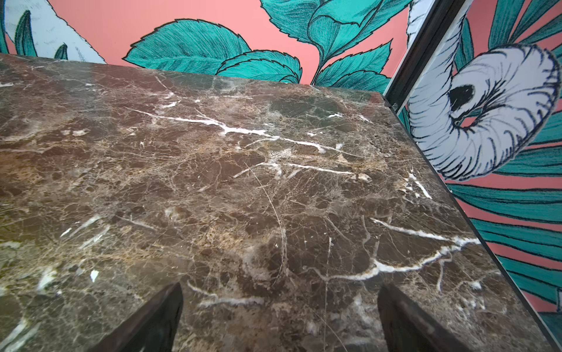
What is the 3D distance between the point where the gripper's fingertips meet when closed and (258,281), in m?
0.07

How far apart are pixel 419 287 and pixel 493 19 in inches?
13.79

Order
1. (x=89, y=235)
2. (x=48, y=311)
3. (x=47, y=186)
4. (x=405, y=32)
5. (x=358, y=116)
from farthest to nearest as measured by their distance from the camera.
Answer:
(x=405, y=32) > (x=358, y=116) > (x=47, y=186) > (x=89, y=235) > (x=48, y=311)

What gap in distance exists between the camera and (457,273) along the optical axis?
0.586 feet

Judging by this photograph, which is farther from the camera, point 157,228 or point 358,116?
point 358,116

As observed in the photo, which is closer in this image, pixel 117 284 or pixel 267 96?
pixel 117 284

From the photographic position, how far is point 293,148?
25.5cm

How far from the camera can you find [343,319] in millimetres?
147

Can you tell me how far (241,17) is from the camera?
317 millimetres

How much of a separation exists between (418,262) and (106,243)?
0.27m

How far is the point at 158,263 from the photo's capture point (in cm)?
15.6

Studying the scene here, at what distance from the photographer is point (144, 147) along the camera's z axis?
227 mm

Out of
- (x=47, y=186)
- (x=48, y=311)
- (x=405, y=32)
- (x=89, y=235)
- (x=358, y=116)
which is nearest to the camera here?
(x=48, y=311)

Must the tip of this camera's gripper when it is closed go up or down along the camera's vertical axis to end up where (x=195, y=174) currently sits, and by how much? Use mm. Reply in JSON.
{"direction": "up", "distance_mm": 56}

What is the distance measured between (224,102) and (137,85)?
0.14m

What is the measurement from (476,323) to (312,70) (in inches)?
15.29

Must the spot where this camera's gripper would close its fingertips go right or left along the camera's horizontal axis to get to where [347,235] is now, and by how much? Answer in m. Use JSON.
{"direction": "right", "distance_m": 0.067}

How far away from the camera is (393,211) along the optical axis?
21.2cm

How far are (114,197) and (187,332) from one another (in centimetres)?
13.4

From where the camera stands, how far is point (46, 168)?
0.20m

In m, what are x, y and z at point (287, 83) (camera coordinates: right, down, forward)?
(0.016, -0.163, 0.359)

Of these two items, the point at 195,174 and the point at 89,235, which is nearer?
the point at 89,235

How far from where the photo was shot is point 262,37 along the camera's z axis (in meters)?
0.34

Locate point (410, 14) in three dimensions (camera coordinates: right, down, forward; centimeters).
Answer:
(22.1, -26.0, 33.2)

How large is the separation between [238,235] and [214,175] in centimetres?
7.2

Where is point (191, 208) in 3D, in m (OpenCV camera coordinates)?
(-0.083, 0.026, 0.187)

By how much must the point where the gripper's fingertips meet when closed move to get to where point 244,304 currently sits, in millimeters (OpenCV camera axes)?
(-24, 35, 52)
